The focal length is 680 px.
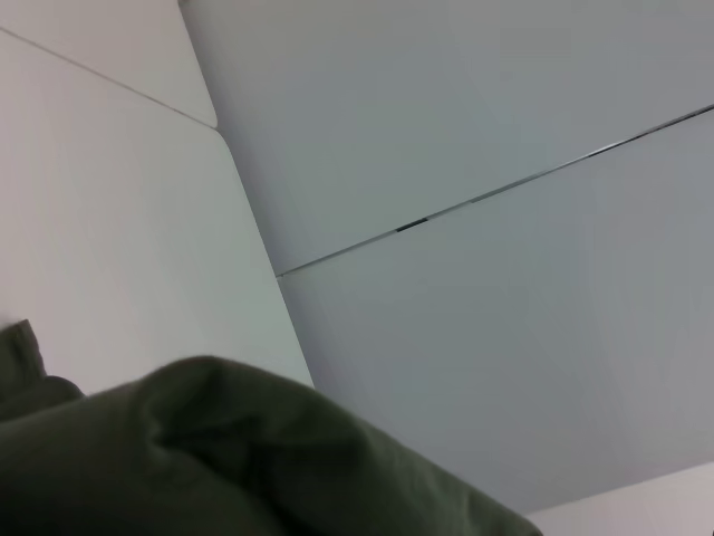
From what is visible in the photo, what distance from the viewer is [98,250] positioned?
0.511 meters

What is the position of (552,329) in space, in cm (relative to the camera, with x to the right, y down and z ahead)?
(24.5, 6.9, 82.2)

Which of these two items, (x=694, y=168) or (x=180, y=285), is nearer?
(x=180, y=285)

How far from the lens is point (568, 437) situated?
82.5cm

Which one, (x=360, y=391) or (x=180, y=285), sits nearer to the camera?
(x=180, y=285)

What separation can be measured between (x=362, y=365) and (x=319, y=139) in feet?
0.978

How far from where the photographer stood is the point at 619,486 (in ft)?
2.682

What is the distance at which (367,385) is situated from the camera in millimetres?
876

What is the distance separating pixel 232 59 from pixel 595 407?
633 mm

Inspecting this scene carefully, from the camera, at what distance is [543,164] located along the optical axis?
32.08 inches

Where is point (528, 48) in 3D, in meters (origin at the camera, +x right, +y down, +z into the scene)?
(0.212, -0.266, 0.813)

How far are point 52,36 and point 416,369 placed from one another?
1.789ft

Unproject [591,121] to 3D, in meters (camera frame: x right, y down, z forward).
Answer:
(0.283, -0.177, 0.800)

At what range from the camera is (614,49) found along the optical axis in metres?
0.791

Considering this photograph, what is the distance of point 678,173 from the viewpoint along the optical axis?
2.566ft

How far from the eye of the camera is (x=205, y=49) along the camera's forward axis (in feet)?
2.978

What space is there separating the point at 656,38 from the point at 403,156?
31.5cm

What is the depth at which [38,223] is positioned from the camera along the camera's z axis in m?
0.456

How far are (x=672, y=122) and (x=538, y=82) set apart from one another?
6.16 inches

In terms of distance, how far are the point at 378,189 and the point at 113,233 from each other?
0.401 meters
